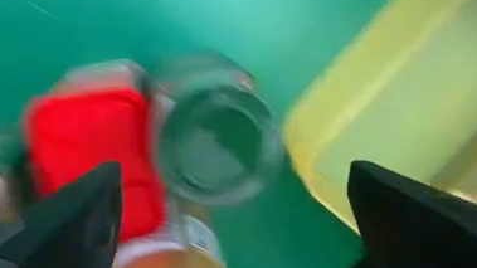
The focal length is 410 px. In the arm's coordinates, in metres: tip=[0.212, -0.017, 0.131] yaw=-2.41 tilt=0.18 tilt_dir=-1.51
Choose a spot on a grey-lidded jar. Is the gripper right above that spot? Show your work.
Grey-lidded jar: at (218, 137)
Spot straight below the gripper: (219, 137)
Error right in the picture ≈ 0.000 m
Error up in the picture ≈ 0.000 m
Picture right, in the arm's axes = (cos(yaw), sin(yaw)) = (cos(-2.41), sin(-2.41)) = (-0.744, -0.668)
Picture up, in the arm's axes = (-sin(yaw), cos(yaw)) = (0.668, -0.744)
Move = error right × picture right + error up × picture up = 0.000 × (-0.744, -0.668) + 0.000 × (0.668, -0.744) = (0.000, 0.000) m
Target = tip + move = (0.212, -0.017) + (0.000, 0.000) = (0.212, -0.017) m
Length of the move = √(0.000² + 0.000²) = 0.000 m
Lined up (within 0.02 m)? 0.000 < 0.02, so yes
